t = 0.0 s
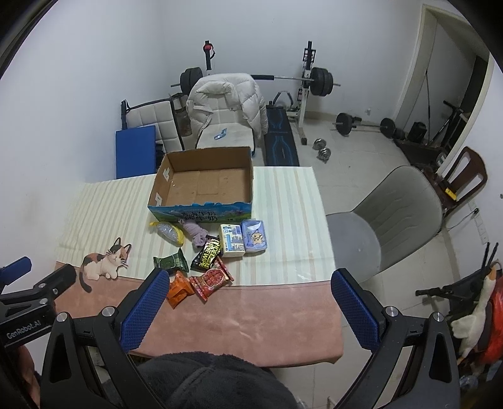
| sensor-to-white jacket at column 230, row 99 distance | 1.203 m. |
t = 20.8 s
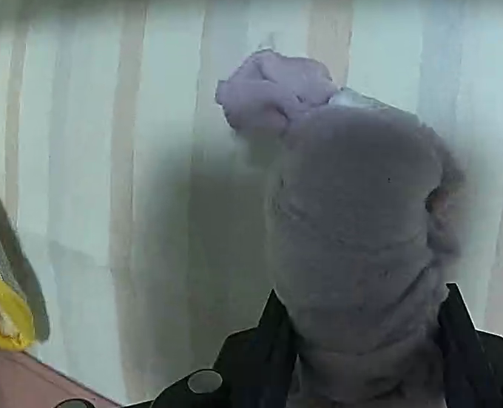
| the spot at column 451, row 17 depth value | 0.105 m. |
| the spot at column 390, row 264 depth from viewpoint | 0.092 m. |
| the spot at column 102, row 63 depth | 0.161 m. |
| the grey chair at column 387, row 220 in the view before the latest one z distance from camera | 0.755 m. |
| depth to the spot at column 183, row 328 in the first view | 0.435 m. |
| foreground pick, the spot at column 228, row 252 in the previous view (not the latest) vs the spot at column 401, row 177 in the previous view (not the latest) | The spot at column 228, row 252 in the previous view (not the latest). |
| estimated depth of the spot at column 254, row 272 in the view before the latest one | 0.526 m. |
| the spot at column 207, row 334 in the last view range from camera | 0.158 m. |
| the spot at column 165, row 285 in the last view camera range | 0.161 m. |
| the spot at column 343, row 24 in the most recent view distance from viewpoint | 0.119 m. |
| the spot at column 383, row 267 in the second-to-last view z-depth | 0.744 m. |
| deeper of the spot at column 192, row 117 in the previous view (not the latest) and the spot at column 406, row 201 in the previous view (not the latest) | The spot at column 192, row 117 in the previous view (not the latest). |
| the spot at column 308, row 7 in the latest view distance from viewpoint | 0.123 m. |
